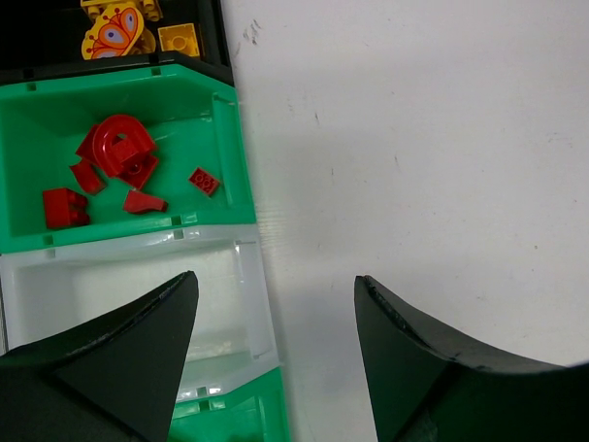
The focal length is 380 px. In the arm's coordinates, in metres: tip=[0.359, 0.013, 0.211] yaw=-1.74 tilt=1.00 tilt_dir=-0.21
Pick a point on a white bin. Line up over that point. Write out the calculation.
White bin: pixel (127, 292)
Where the gripper would land: (270, 280)
Error right in the picture ≈ -0.128 m
Error up in the picture ≈ -0.014 m
Picture right, in the arm's axes = (cos(yaw), sin(yaw)) = (cos(-1.74), sin(-1.74)) = (-0.168, -0.986)
Picture up, in the arm's axes = (-sin(yaw), cos(yaw)) = (0.986, -0.168)
Move = error right × picture right + error up × picture up = -0.128 × (-0.168, -0.986) + (-0.014) × (0.986, -0.168) = (0.008, 0.129) m
Goal = tip + move = (0.359, 0.013) + (0.008, 0.129) = (0.367, 0.142) m
Length of the move = √(0.008² + 0.129²) = 0.129 m
Already lined up (within 0.02 m)? 0.129 ≥ 0.02, so no
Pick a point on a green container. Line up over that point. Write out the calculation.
Green container: pixel (228, 146)
Where the gripper would land: (270, 280)
Error right in the picture ≈ -0.038 m
Error up in the picture ≈ 0.108 m
Picture right, in the arm's axes = (cos(yaw), sin(yaw)) = (cos(-1.74), sin(-1.74)) = (-0.168, -0.986)
Picture up, in the arm's axes = (-sin(yaw), cos(yaw)) = (0.986, -0.168)
Move = error right × picture right + error up × picture up = -0.038 × (-0.168, -0.986) + 0.108 × (0.986, -0.168) = (0.113, 0.019) m
Goal = tip + move = (0.359, 0.013) + (0.113, 0.019) = (0.472, 0.032) m
Length of the move = √(0.113² + 0.019²) = 0.115 m
Already lined up (within 0.02 m)? 0.115 ≥ 0.02, so no
